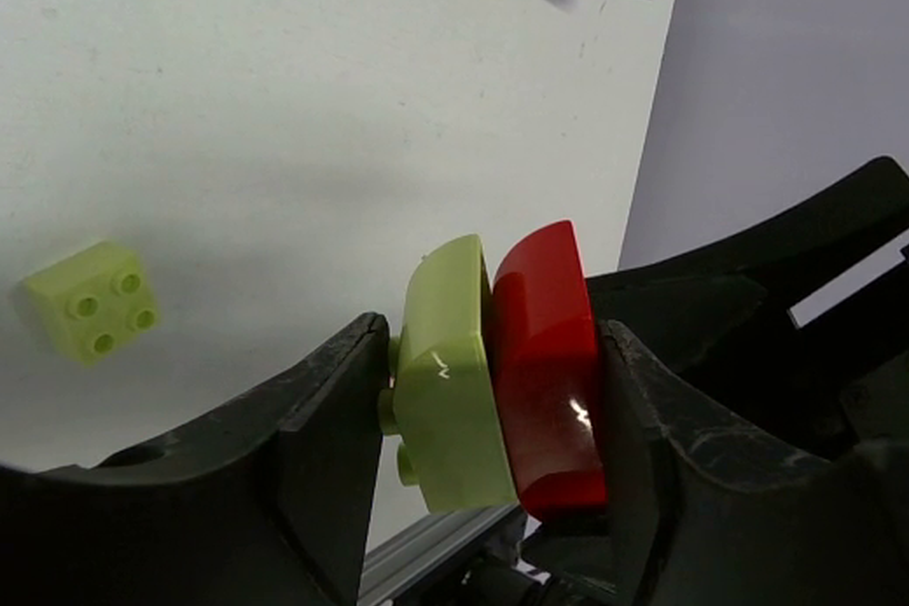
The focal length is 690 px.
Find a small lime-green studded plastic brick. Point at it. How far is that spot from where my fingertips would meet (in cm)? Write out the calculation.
Where the fingertips would meet: pixel (493, 333), depth ≈ 14.9 cm
Small lime-green studded plastic brick: pixel (95, 301), depth ≈ 23.4 cm
Forward = object depth - fingertip depth = 23.4 - 14.9 = 8.5 cm
Right of the fingertips ≈ -14.0 cm
Down from the fingertips ≈ -0.1 cm
Distance = √(forward² + right² + down²) = √(8.5² + (-14.0)² + (-0.1)²) = 16.4 cm
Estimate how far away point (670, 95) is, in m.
0.755
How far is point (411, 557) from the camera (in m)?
0.509
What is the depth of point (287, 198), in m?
0.324
